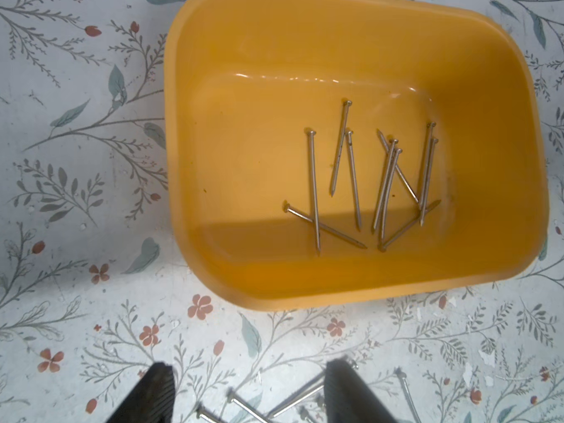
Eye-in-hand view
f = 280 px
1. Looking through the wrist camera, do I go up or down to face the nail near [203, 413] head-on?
down
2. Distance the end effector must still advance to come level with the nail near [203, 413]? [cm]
4.8 cm
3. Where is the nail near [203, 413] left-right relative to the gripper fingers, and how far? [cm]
2.8 cm left
